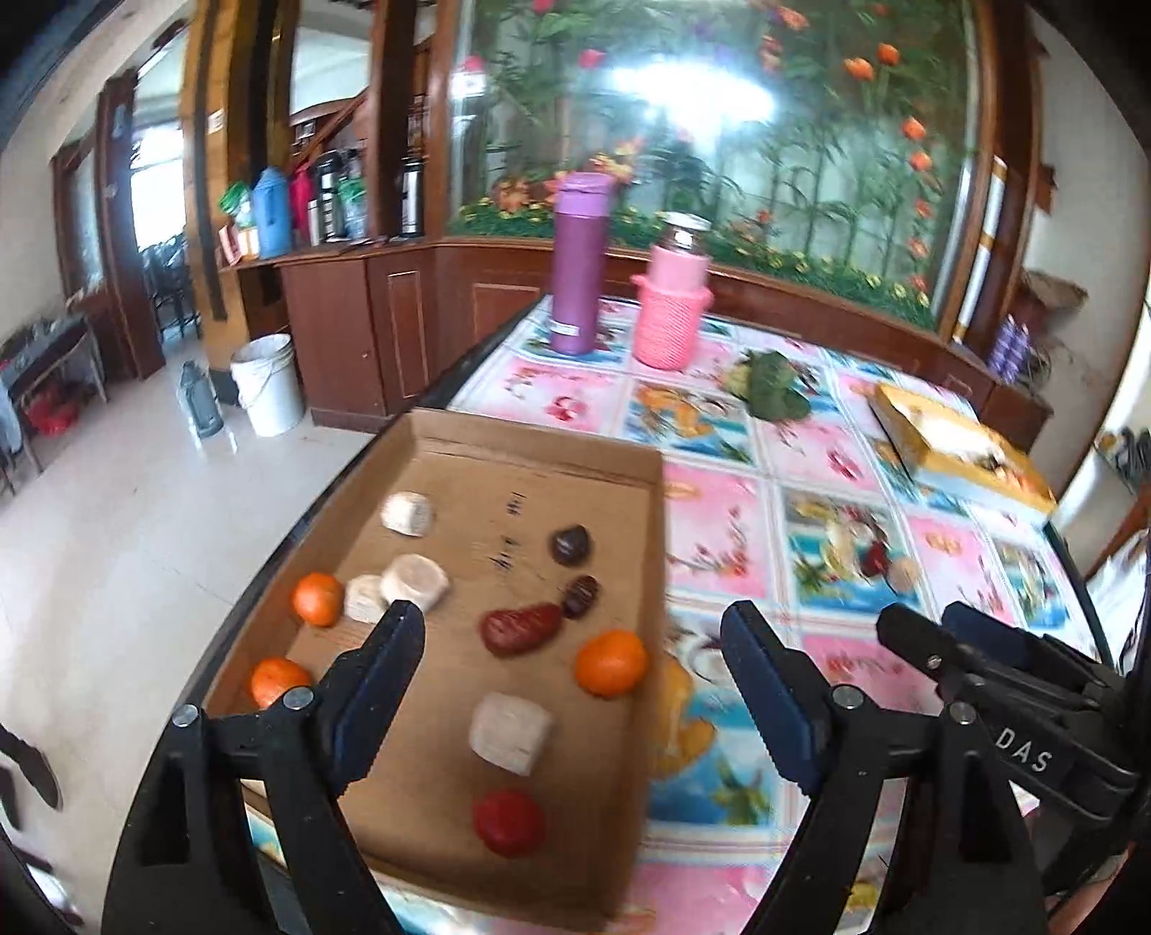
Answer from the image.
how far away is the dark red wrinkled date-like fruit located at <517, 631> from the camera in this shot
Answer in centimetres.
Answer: Maybe 21.5 cm.
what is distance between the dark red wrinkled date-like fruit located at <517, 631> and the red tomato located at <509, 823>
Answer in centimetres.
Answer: My estimate is 9.8 cm.
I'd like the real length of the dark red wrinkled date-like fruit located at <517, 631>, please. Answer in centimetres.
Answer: Roughly 4.2 cm at its longest.
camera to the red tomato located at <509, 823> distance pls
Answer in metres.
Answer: It's roughly 0.138 m from the lens.
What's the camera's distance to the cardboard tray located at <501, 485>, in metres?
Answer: 0.331 m from the camera.
